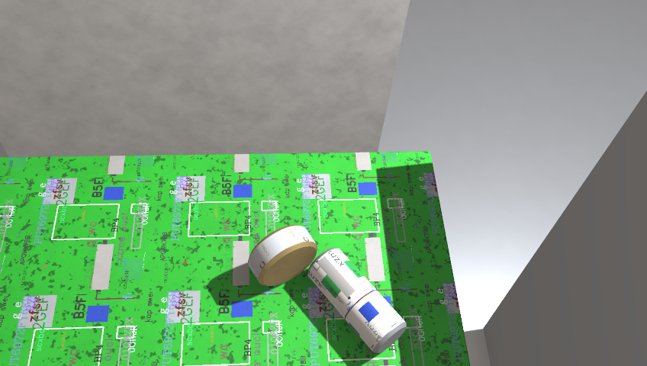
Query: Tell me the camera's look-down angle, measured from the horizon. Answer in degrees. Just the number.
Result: 56
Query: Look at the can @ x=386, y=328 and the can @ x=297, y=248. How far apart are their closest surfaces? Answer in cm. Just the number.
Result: 0.7
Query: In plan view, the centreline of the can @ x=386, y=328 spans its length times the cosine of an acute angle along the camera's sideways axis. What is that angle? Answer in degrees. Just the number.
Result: 51
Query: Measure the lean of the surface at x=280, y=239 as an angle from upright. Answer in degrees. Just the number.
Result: 85
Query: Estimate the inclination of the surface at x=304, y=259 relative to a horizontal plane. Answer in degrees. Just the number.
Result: 90
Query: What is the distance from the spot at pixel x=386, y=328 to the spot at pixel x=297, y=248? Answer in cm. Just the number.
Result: 14.1
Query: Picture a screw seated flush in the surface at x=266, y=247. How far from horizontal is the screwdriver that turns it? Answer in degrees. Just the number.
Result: 59
